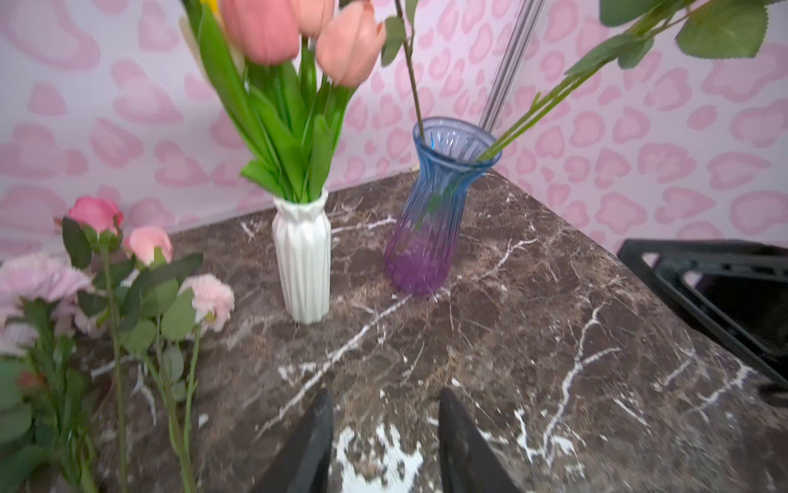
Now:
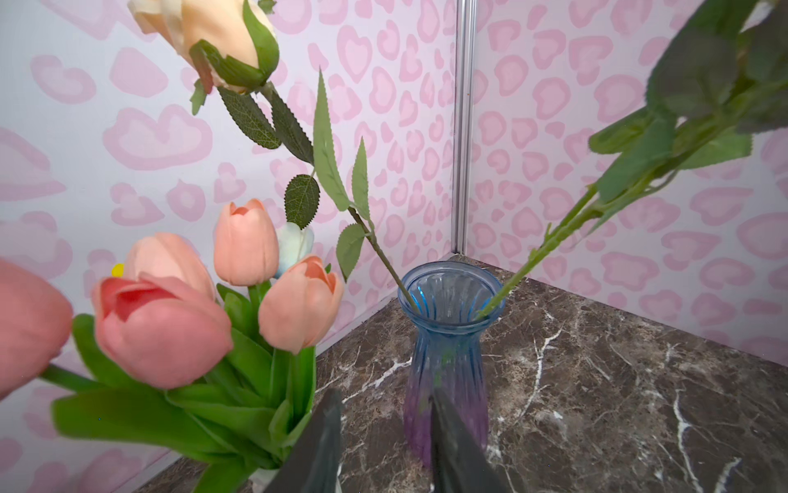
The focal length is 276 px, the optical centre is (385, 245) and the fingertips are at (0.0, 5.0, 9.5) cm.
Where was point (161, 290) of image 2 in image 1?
out of view
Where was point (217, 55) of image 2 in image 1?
out of view
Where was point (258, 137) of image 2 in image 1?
out of view
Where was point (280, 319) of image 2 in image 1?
[335, 43]
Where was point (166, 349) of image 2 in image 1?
[264, 11]
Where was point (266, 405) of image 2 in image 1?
[299, 145]
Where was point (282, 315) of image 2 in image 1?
[337, 39]
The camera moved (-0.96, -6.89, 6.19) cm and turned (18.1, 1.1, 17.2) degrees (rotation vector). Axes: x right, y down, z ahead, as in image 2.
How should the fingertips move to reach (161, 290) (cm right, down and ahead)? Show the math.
Match in image 1: out of view, so can't triangulate
Estimated depth ≈ 9.2 cm
Right of the camera = (x - centre x) × depth / focal length = (161 - 385) × 9.2 / 276 = -7.5 cm
Down from the camera = (y - centre y) × depth / focal length = (290 - 245) × 9.2 / 276 = 1.5 cm
Offset = (right, down, depth) - fingertips = (-7.5, 1.5, 9.2) - (0.0, 5.0, 9.5) = (-7.5, -3.5, -0.3) cm
Is that point where the fingertips would close? no
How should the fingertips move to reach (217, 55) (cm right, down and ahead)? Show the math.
Match in image 1: out of view, so can't triangulate
Estimated depth ≈ 12.2 cm
Right of the camera ≈ -7.4 cm
Down from the camera ≈ -7.9 cm
Offset = (right, down, depth) - fingertips = (-7.4, -7.9, 12.2) - (0.0, 5.0, 9.5) = (-7.4, -12.9, 2.7) cm
Is that point where the fingertips would close? no
